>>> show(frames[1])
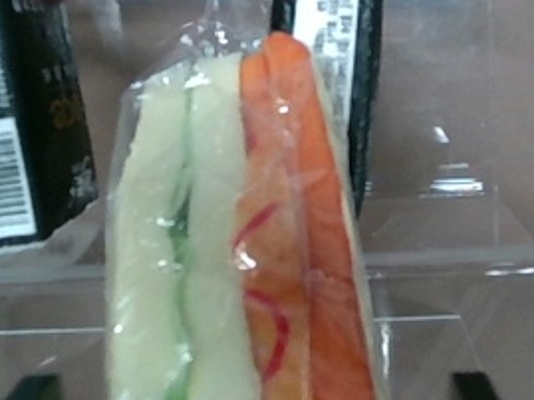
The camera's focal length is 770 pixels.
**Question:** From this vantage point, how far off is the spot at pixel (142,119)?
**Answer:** 17.8 centimetres

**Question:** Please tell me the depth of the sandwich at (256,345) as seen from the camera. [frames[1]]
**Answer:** 14.2 centimetres

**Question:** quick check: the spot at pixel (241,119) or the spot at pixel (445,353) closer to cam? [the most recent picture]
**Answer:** the spot at pixel (241,119)

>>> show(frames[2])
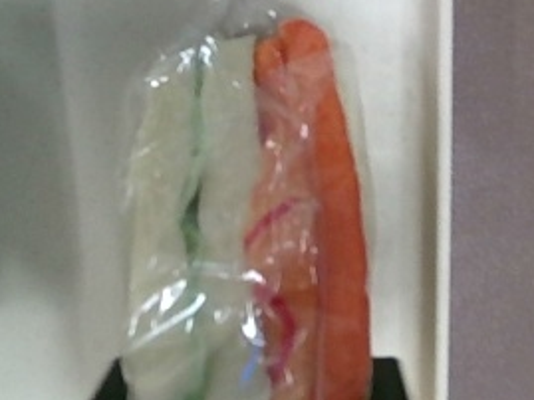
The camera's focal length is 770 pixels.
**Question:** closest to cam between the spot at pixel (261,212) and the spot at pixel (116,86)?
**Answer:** the spot at pixel (261,212)

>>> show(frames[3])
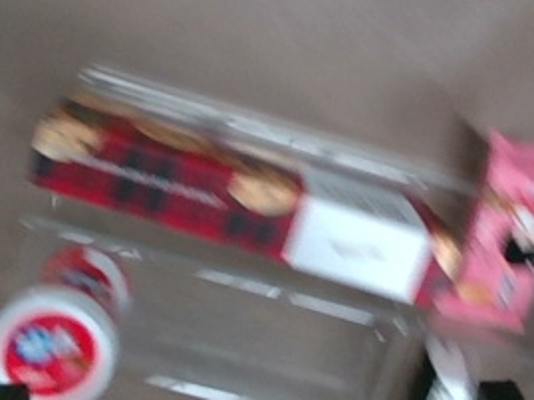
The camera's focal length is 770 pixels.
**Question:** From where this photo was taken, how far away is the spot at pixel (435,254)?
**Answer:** 43.1 centimetres

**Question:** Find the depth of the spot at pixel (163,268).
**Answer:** 54.0 centimetres

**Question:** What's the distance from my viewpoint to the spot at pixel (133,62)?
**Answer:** 50.4 centimetres

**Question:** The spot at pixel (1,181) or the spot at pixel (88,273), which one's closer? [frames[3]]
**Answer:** the spot at pixel (88,273)

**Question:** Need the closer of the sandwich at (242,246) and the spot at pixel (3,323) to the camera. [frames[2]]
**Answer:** the sandwich at (242,246)

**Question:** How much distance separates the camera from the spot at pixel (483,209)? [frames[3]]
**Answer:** 47.5 centimetres

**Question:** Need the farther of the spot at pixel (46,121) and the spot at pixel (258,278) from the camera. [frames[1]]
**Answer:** the spot at pixel (46,121)

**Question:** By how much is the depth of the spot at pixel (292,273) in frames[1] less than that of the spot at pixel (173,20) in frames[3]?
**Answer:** 35.1 centimetres

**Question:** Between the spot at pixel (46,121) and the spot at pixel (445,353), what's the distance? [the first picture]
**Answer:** 22.0 centimetres

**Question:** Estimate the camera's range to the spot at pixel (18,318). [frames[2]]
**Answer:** 19.6 centimetres

